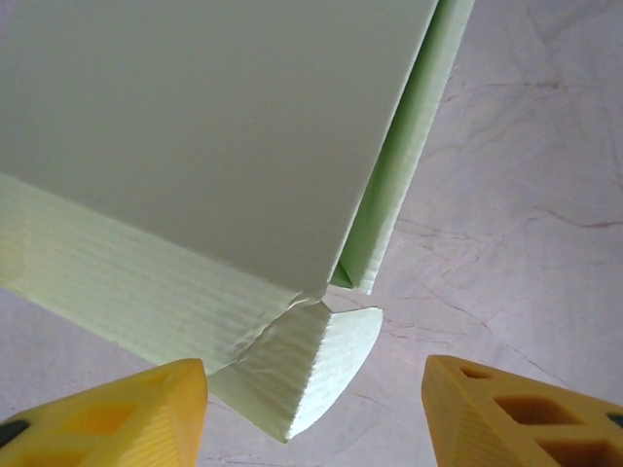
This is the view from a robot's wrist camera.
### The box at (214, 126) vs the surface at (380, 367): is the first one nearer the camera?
yes

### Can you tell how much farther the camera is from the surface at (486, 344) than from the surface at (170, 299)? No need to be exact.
about 51 mm

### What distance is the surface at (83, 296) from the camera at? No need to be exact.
about 121 mm

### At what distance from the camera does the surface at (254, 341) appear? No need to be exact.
about 100 mm

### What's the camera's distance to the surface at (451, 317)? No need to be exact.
about 161 mm

